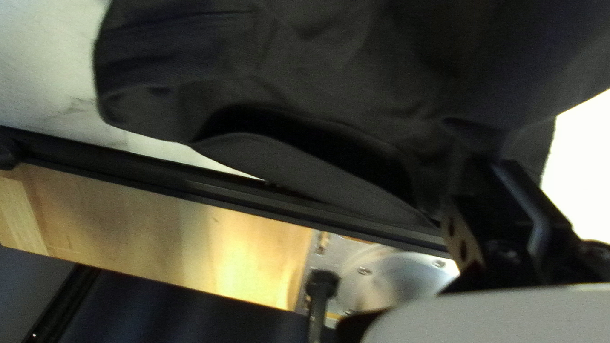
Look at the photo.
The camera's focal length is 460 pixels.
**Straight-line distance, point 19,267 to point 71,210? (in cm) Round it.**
About 21 cm.

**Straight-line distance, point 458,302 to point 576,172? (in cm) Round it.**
About 24 cm.

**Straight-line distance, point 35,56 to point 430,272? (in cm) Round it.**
About 30 cm.

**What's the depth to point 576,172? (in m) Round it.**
0.28 m, roughly.

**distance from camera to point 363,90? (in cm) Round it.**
Roughly 24 cm from the viewpoint.

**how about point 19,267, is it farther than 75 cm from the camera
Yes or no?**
no

